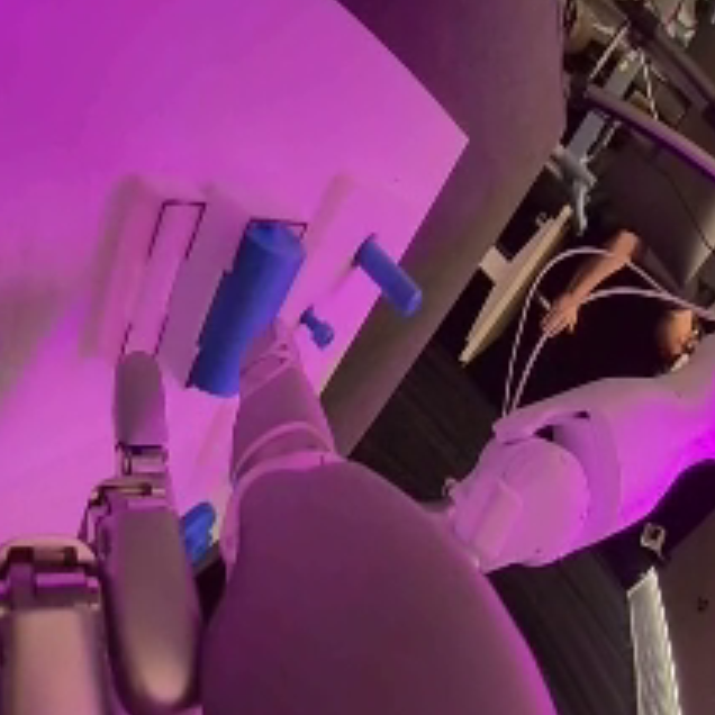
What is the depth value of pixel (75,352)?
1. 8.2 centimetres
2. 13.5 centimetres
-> 2
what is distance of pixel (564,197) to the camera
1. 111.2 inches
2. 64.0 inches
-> 2
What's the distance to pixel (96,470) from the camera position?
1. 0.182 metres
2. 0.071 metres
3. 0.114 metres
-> 1
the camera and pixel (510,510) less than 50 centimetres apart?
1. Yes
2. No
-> 1
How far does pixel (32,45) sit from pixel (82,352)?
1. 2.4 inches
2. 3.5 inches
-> 2
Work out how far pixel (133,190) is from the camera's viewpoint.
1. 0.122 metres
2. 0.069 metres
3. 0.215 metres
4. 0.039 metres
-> 1
